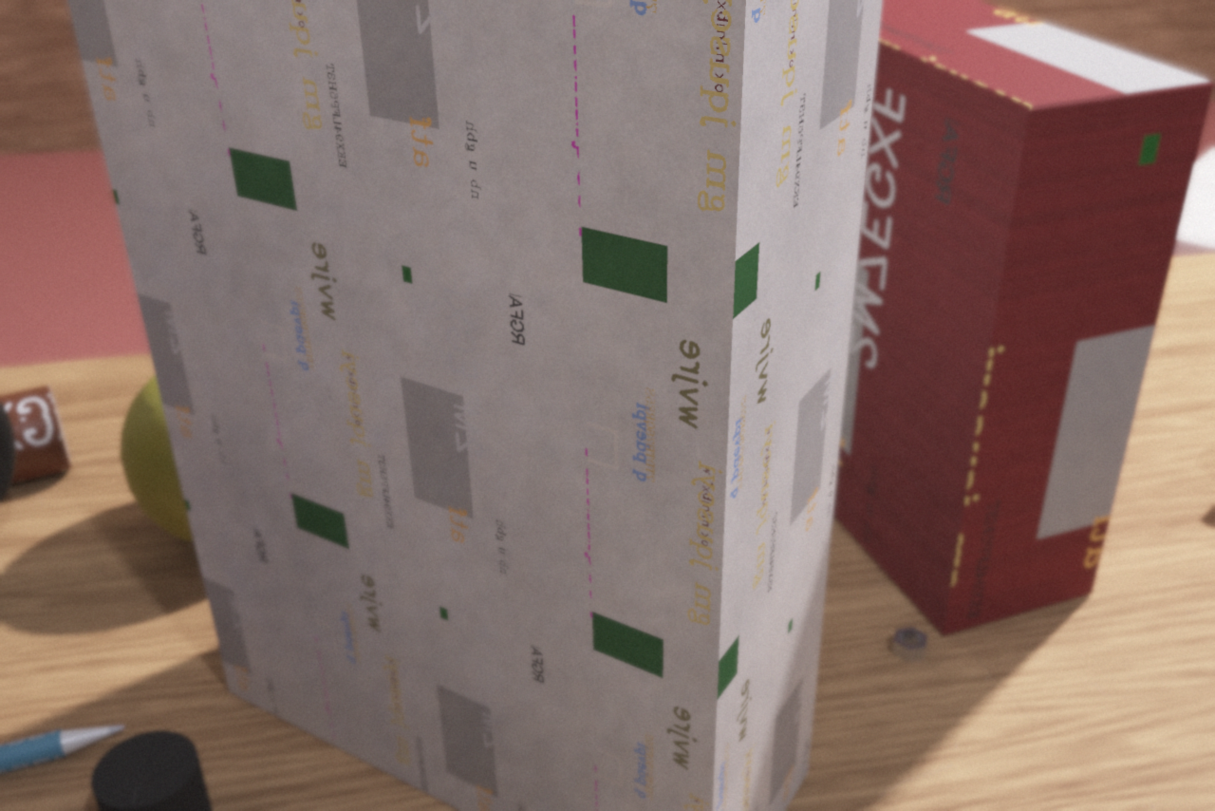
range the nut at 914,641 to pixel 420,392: 19 cm
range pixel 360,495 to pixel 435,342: 5 cm
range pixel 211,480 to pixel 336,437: 6 cm
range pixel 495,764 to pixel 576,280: 14 cm
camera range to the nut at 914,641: 37 cm
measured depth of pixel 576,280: 22 cm
